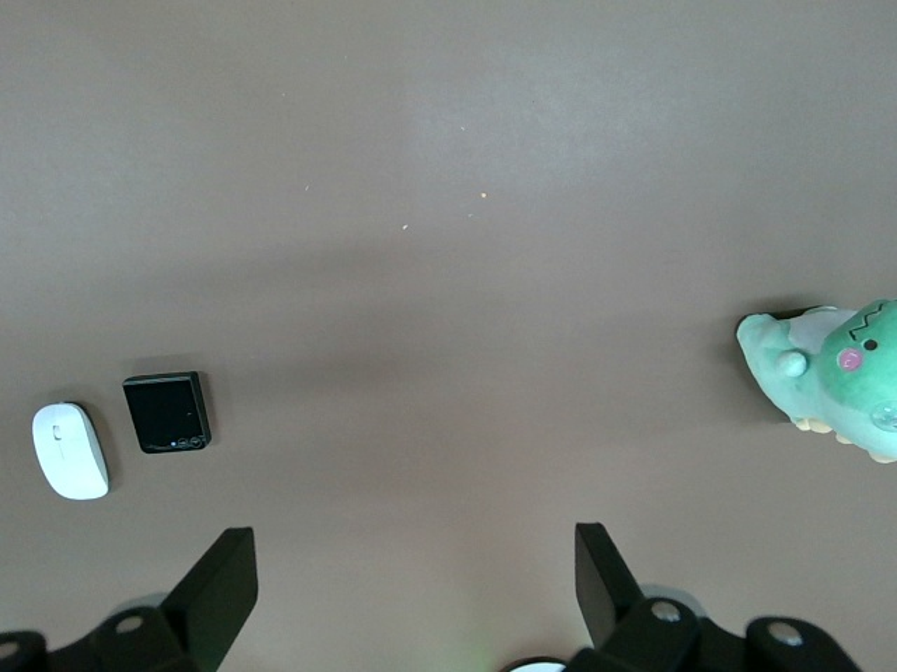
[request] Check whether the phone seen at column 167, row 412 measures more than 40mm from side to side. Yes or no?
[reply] yes
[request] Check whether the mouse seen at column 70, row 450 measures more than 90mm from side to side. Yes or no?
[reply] no
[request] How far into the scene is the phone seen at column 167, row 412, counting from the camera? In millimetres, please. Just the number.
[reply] 551
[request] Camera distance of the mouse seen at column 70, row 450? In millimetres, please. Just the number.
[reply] 552
